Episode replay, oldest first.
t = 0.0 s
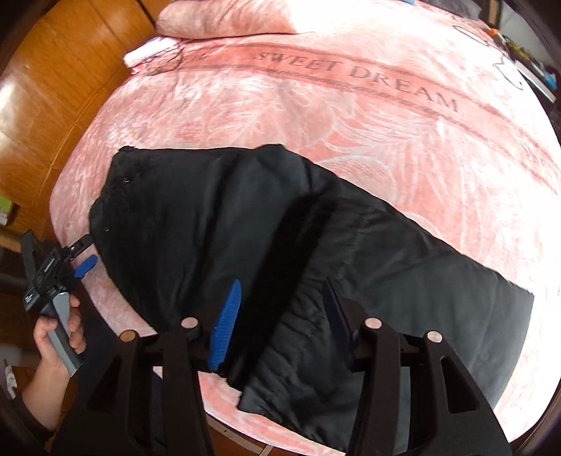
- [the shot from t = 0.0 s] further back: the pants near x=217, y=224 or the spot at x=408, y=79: the spot at x=408, y=79
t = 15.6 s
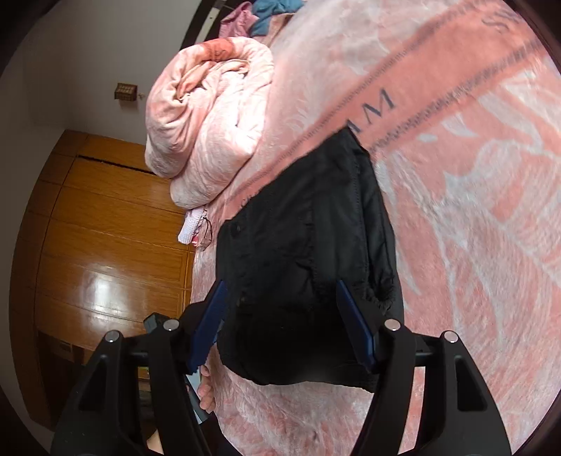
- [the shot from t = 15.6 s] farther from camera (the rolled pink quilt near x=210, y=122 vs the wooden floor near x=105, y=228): the wooden floor
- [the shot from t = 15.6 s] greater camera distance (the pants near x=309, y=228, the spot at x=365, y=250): the pants near x=309, y=228
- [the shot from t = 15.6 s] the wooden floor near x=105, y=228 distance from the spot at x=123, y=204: 32.9 cm
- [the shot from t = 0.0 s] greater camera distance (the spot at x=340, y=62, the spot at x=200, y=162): the spot at x=340, y=62
